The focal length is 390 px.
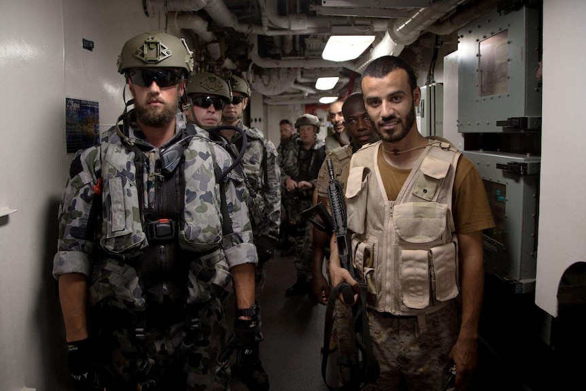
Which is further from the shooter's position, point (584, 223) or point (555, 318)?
point (555, 318)

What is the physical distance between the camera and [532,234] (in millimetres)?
1803

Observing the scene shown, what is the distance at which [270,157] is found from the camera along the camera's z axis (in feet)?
10.8

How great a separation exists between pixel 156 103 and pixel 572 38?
1668mm

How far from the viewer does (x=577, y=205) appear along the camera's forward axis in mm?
1457

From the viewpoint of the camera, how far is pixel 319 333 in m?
3.44

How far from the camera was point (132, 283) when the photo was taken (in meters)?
1.60

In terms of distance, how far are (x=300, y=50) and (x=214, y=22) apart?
5.99 feet

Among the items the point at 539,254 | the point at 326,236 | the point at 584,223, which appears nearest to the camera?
the point at 584,223

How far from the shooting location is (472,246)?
1.58 meters

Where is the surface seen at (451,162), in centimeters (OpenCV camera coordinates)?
(64, -13, 159)

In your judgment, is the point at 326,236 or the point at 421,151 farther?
the point at 326,236

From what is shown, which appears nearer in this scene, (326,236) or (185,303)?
(185,303)

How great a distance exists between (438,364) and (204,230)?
3.65ft

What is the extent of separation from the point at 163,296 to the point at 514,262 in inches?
63.5

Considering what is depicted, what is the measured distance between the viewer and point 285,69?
7090 millimetres

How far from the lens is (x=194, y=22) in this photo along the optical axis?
3648 millimetres

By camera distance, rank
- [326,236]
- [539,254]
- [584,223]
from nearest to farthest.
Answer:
[584,223] < [539,254] < [326,236]

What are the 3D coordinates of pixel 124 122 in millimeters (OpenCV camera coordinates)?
(-771, -333, 1799)

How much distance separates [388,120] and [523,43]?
0.75 metres

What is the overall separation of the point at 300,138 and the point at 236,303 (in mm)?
3751

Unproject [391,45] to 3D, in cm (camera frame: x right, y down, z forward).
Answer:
(100, -151, 396)

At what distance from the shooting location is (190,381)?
178 centimetres
